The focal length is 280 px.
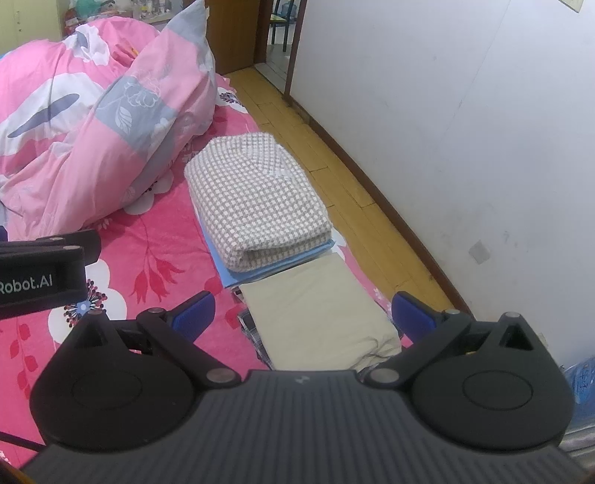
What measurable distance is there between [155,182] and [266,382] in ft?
2.618

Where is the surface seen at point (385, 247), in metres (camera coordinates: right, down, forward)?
(0.422, 0.070, 1.382)

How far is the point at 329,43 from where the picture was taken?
1386 mm

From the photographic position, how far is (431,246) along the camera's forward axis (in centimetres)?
127.3

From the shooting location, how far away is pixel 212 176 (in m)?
0.526

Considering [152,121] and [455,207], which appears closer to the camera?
[152,121]

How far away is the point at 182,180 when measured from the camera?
0.734 metres

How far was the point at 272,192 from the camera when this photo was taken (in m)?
0.527

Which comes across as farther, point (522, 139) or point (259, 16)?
point (259, 16)

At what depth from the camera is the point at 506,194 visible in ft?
2.707

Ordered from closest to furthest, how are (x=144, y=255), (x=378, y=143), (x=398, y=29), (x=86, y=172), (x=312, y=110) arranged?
(x=86, y=172) < (x=144, y=255) < (x=398, y=29) < (x=378, y=143) < (x=312, y=110)

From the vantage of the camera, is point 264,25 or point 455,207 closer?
point 455,207

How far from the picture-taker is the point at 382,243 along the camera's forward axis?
139.4 cm

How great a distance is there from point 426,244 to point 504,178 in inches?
22.33

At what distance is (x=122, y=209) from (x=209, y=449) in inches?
30.46

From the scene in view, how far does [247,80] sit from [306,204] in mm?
2375

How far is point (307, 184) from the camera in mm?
566

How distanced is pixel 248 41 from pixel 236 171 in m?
2.519

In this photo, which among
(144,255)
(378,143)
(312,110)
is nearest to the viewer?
(144,255)

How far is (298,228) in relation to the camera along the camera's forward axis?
503mm

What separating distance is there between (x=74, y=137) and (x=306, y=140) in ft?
5.122

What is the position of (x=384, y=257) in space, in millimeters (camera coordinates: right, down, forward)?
(407, 115, 1342)

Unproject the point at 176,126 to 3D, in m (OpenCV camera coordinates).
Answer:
(-0.315, -0.266, 0.603)
